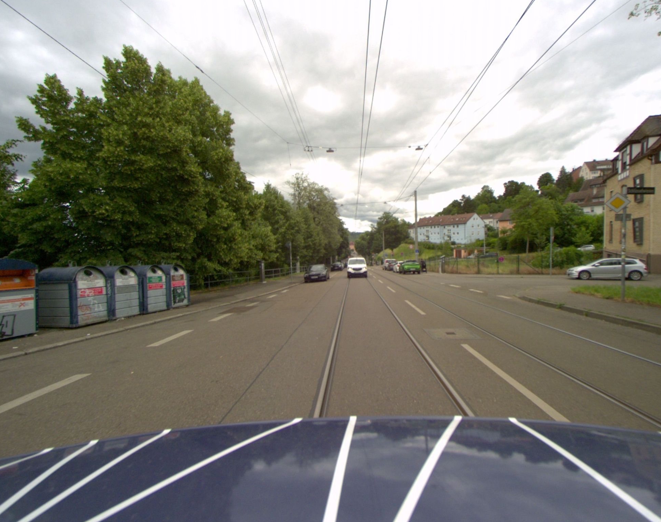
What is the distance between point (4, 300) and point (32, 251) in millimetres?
7135

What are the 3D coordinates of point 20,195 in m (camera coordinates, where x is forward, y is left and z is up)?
(14.04, 12.85, 2.73)

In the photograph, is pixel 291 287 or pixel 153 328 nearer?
pixel 153 328

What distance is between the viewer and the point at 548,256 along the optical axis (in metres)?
25.9

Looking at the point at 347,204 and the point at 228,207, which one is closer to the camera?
the point at 228,207

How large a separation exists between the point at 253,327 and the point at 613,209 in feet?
34.2

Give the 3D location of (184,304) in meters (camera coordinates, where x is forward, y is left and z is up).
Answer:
(12.67, 5.64, -1.69)

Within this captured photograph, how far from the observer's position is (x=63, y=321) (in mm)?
8900

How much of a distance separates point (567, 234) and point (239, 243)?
252 ft

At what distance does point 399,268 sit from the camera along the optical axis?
3674 cm

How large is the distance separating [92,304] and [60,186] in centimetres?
590

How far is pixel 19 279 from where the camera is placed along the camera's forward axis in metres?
8.35

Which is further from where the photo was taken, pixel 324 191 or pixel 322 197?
pixel 324 191

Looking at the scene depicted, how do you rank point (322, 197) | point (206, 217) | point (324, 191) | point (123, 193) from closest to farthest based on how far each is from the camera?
point (123, 193), point (206, 217), point (322, 197), point (324, 191)

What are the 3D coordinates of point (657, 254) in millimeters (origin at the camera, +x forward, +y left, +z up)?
(19720, -22701, 425)

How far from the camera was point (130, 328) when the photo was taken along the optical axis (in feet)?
31.8

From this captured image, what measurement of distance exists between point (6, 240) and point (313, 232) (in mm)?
33543

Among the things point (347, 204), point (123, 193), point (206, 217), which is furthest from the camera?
point (347, 204)

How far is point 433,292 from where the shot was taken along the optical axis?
15.2 meters

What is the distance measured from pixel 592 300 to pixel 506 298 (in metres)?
3.25

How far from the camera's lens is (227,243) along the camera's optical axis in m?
18.9

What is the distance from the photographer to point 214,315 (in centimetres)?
1155

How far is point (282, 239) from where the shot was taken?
29.9 meters
